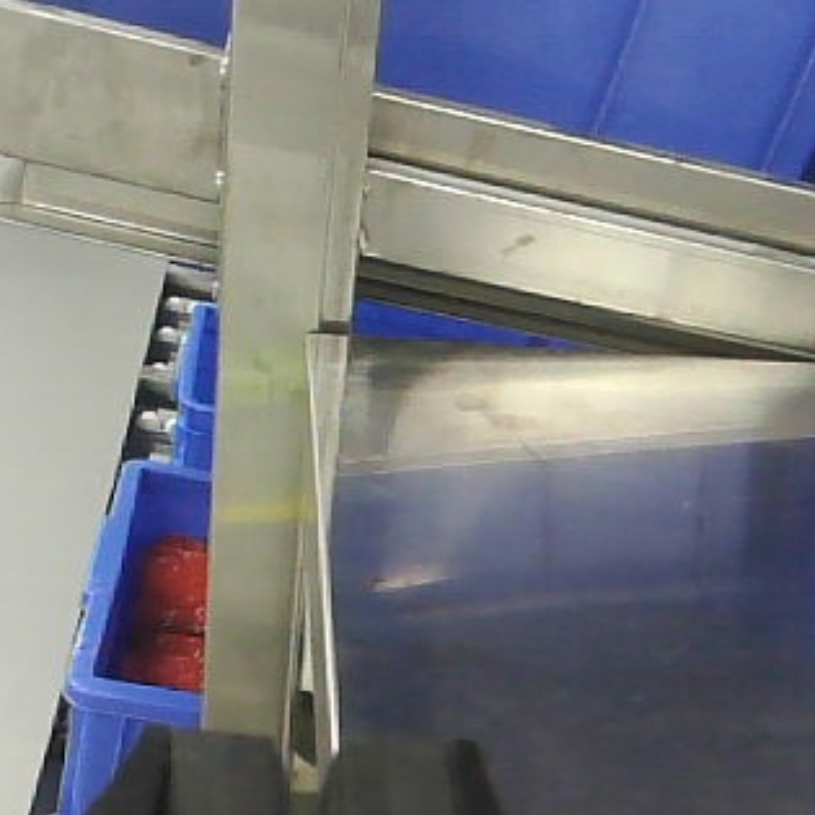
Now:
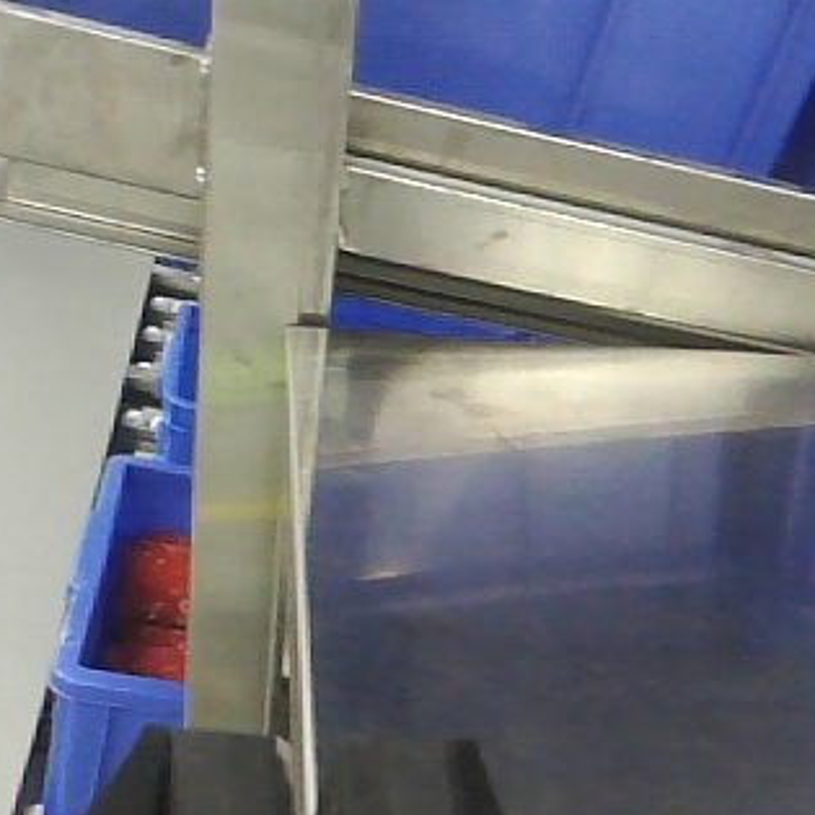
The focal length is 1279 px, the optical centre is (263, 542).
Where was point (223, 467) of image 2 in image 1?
[242, 471]
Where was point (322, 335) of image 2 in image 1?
[343, 342]
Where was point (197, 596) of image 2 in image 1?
[215, 603]
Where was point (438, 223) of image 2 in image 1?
[462, 228]
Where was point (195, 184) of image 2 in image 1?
[213, 188]
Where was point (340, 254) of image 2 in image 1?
[361, 260]
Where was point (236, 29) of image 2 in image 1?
[257, 29]
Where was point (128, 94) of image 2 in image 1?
[145, 95]
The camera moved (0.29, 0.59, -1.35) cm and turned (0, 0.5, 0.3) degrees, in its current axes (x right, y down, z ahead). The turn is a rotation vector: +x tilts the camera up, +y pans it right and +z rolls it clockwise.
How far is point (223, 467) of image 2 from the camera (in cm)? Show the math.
In image 1: (242, 471)
Lens distortion: small
Corrected for the turn = (242, 471) rotated by (0, -0.5, -0.3) degrees = (230, 471)
Disparity in x = 230 - 223 = 7 px, too small to triangulate
Depth ≈ 65.5 cm
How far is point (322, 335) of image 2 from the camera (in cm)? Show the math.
In image 1: (343, 342)
Lens distortion: small
Corrected for the turn = (343, 342) rotated by (0, -0.5, -0.3) degrees = (331, 342)
Disparity in x = 331 - 322 = 9 px, too small to triangulate
Depth ≈ 59.2 cm
